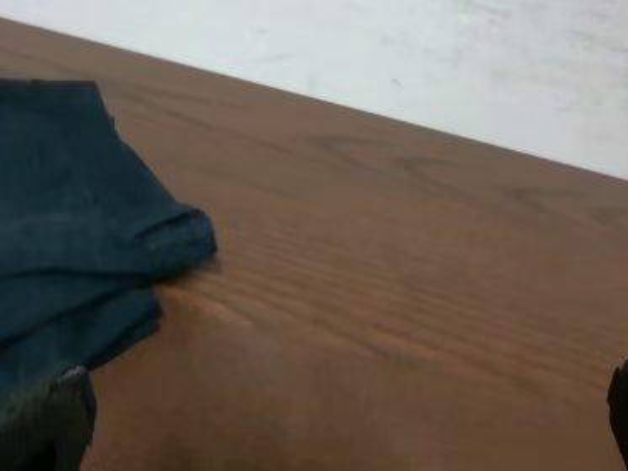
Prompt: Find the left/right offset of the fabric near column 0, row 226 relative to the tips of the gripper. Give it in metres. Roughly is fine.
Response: left by 0.18 meters

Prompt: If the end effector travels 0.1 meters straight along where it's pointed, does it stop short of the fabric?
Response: yes

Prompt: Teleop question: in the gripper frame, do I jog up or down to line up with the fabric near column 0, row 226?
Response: down

